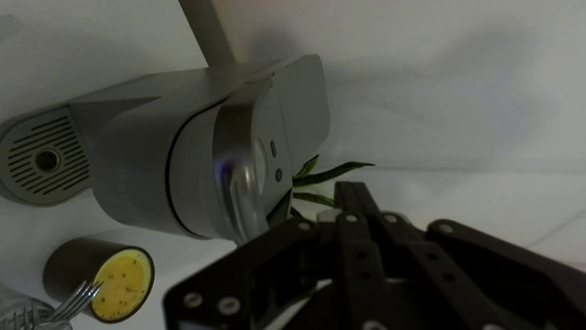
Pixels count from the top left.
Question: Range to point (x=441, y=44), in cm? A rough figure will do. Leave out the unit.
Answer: 65

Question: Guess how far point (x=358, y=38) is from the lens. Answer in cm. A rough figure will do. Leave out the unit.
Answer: 71

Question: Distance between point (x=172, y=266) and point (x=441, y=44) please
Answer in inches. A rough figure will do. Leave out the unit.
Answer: 26

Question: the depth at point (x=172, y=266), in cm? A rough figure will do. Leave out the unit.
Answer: 60

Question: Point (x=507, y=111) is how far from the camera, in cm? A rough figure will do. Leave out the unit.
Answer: 67

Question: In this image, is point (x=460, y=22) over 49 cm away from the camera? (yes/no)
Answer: yes

